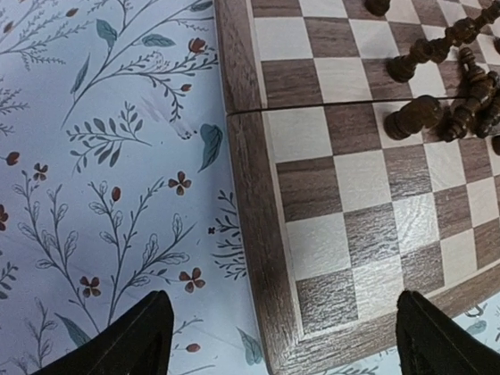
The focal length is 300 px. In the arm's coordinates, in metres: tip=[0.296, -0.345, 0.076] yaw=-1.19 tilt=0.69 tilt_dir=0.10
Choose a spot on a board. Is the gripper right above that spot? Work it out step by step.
Board: at (257, 241)
Going straight down, the gripper lands at: (263, 284)
Offset right in the picture ≈ -0.004 m
Offset up in the picture ≈ 0.021 m
Picture right, in the arm's axes = (cos(yaw), sin(yaw)) = (cos(-1.19), sin(-1.19)) = (0.372, -0.928)
Picture up, in the arm's axes = (-sin(yaw), cos(yaw)) = (0.928, 0.372)
Move = offset right × picture right + offset up × picture up = -0.004 × (0.372, -0.928) + 0.021 × (0.928, 0.372) = (0.018, 0.012) m
New position = tip + move = (0.296, -0.345) + (0.018, 0.012) = (0.314, -0.333) m
Length of the move = √(0.018² + 0.012²) = 0.022 m
Lined up (within 0.02 m)? 0.022 ≥ 0.02, so no
